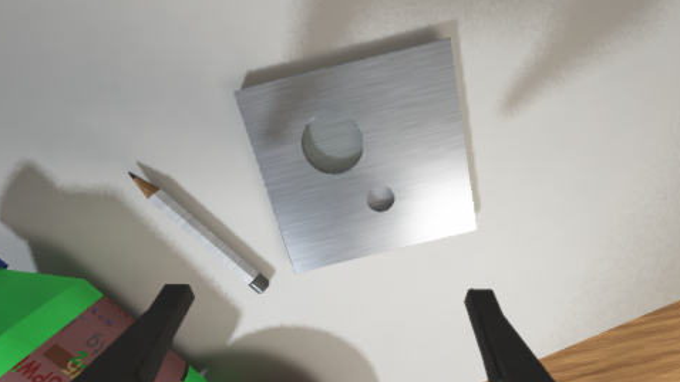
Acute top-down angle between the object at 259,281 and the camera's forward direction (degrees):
42 deg
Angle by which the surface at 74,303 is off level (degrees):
90 deg
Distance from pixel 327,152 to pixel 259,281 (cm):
8.5 cm
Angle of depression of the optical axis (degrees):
75 deg
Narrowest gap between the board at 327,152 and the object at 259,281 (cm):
1.8 cm
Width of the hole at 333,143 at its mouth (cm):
3.2 cm
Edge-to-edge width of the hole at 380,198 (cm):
1.5 cm
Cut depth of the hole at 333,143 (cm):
0.8 cm
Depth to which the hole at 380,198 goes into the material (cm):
0.6 cm
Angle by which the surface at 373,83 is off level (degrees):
0 deg
